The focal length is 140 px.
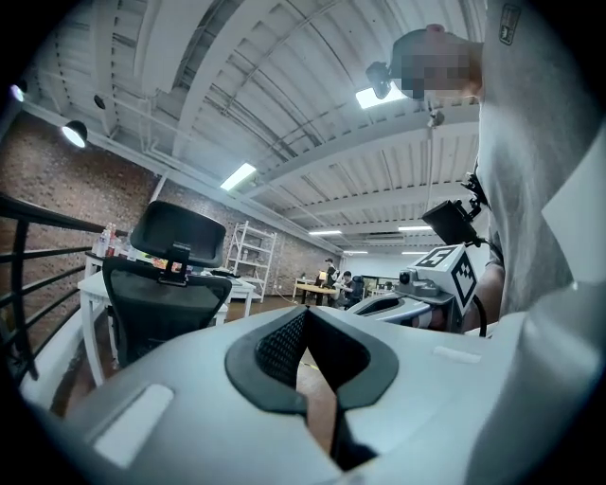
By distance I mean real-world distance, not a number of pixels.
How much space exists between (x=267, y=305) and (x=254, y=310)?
0.641 m

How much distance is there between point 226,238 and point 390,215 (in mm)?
4676

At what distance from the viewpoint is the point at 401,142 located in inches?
52.54

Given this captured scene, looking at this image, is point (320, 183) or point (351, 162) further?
point (320, 183)

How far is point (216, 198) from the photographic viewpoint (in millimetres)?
3296

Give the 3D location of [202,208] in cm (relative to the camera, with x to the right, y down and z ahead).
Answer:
(-252.7, -77.2, 306.3)

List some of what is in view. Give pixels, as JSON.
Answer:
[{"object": "chair", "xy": [163, 285]}]

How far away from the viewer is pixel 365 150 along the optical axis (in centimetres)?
163.0

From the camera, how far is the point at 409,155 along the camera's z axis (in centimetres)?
179.9

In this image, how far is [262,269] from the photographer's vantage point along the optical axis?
446.2 cm

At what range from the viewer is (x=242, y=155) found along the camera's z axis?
250.4 cm

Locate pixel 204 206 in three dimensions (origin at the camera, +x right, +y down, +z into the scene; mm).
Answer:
(-2481, -827, 3113)

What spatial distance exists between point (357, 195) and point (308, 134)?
1.916 metres

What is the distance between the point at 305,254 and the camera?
5.879 metres

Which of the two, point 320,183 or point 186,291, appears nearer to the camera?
point 186,291

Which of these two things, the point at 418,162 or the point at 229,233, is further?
the point at 229,233

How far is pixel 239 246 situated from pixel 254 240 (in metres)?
0.738

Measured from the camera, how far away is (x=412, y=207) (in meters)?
3.144
